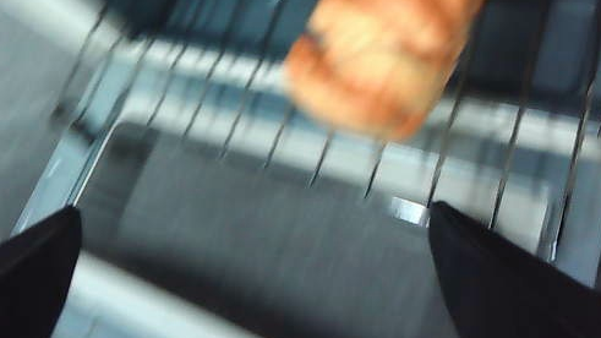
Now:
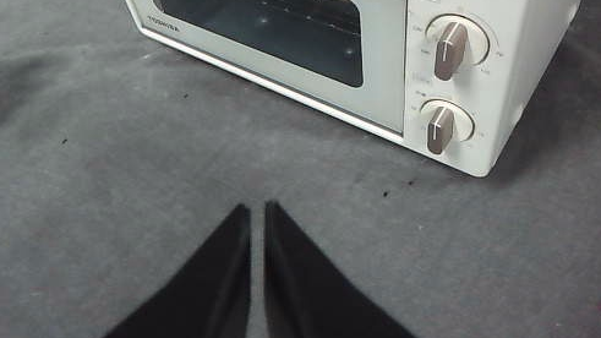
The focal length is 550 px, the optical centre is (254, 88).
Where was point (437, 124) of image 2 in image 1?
out of view
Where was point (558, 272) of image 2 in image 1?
out of view
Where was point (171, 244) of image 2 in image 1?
out of view
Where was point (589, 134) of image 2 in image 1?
out of view
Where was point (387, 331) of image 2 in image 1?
on the gripper
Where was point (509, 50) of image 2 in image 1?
out of view
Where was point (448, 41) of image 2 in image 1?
out of view
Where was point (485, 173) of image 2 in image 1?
out of view
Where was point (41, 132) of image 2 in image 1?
hidden
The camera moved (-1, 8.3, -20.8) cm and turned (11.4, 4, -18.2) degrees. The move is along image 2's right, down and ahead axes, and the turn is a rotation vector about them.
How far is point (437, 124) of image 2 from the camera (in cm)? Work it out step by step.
Same point in image 1: out of view, so can't triangulate
Depth ≈ 35.8 cm
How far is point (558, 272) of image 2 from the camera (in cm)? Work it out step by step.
Same point in image 1: out of view, so can't triangulate
Depth ≈ 37.1 cm
